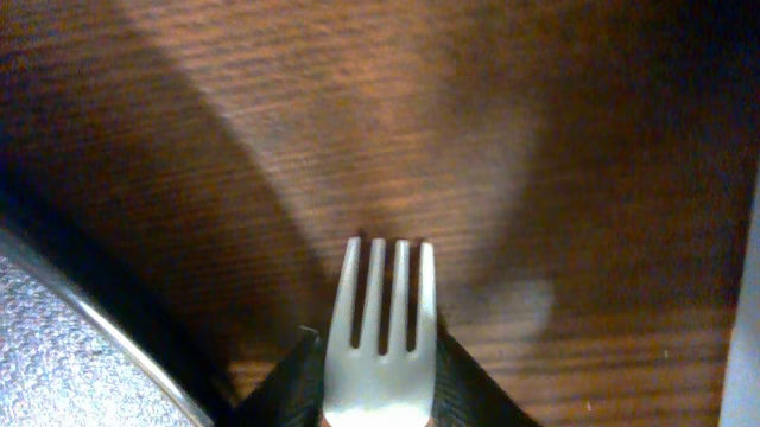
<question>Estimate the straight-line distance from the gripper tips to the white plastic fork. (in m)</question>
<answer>0.015</answer>
